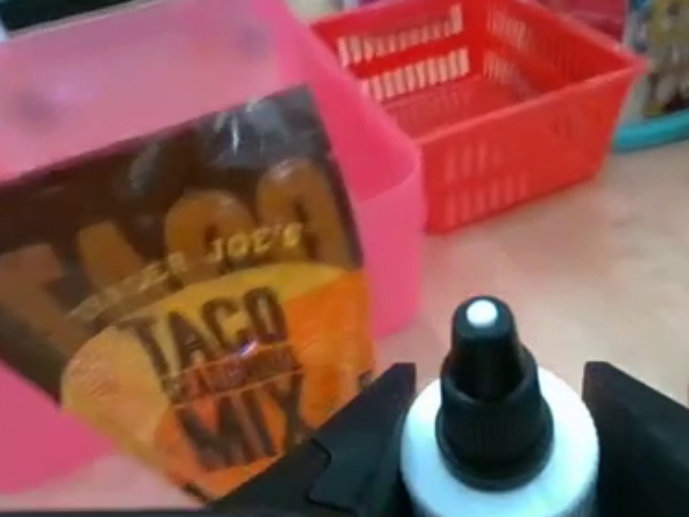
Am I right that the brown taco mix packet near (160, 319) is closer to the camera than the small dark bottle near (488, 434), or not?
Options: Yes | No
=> No
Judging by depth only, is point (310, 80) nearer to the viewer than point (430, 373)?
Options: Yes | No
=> No
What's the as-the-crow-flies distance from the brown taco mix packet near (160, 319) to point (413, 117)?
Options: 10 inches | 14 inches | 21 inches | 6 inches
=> 10 inches
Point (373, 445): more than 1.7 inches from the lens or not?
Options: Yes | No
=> Yes
